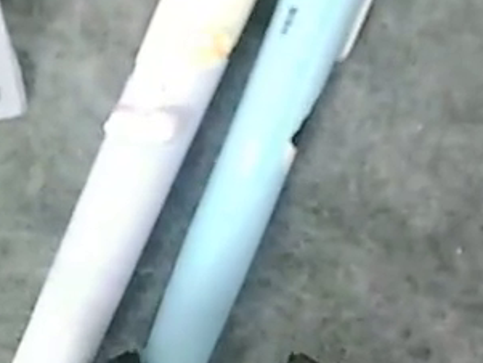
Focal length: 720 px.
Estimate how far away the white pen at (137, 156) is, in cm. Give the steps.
Real span ~ 1.3 cm
Opposite edges: (103, 141), (175, 173)
Span in the image = sqrt((175 - 103)**2 + (173 - 141)**2) = 79 px
Depth = focal length * real span / span in the image = 720 * 1.3 / 79 = 11.8 cm
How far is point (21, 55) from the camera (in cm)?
11.6
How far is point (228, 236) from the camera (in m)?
0.122
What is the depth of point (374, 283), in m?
0.125
